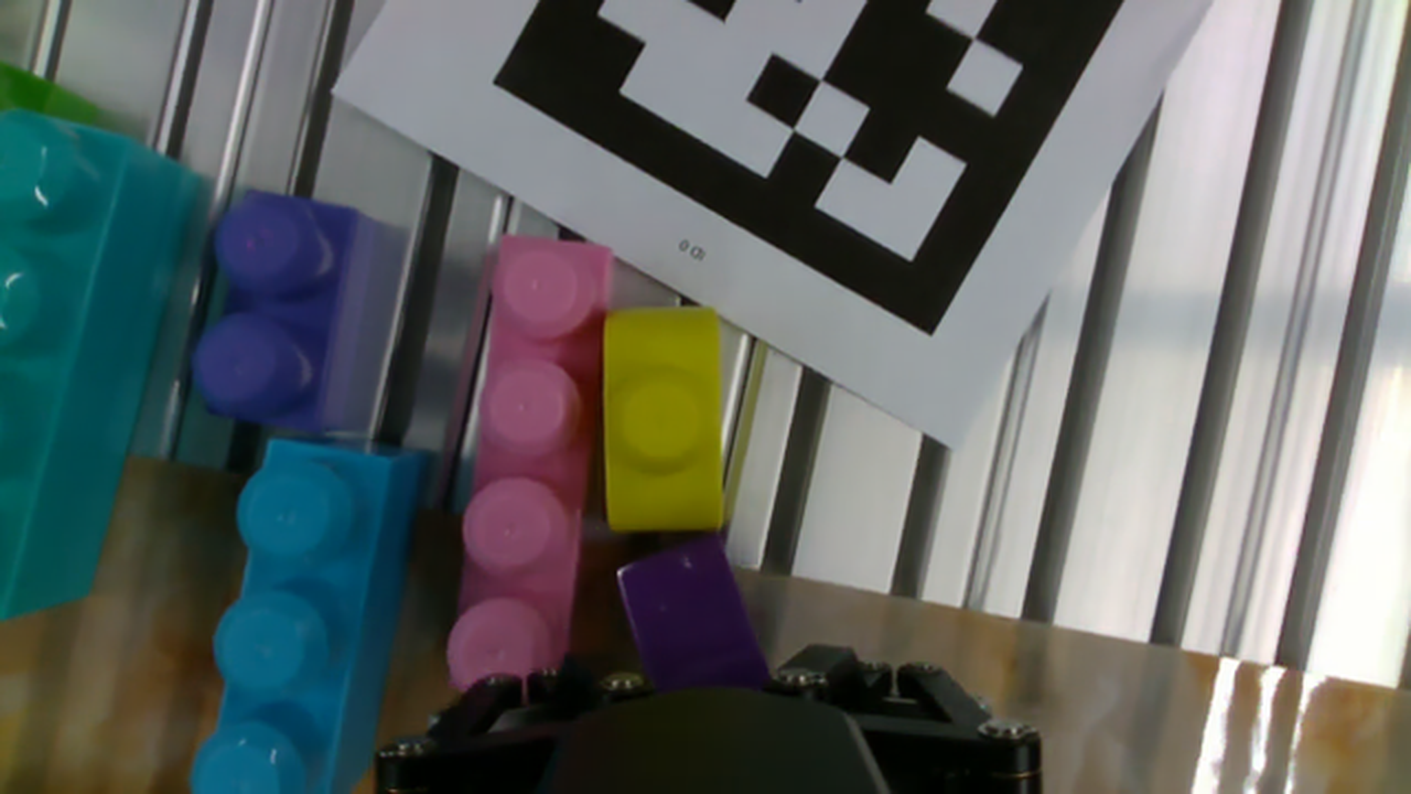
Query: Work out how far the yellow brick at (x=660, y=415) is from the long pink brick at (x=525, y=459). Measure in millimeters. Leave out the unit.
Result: 44
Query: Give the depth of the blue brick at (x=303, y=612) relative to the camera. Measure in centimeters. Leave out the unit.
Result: 23.8
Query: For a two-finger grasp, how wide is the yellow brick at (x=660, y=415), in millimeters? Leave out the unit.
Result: 30
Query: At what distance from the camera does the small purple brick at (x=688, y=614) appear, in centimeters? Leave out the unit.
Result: 26.5
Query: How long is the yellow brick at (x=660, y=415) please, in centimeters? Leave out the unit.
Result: 6.0
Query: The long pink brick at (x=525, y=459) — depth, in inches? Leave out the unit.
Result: 10.5
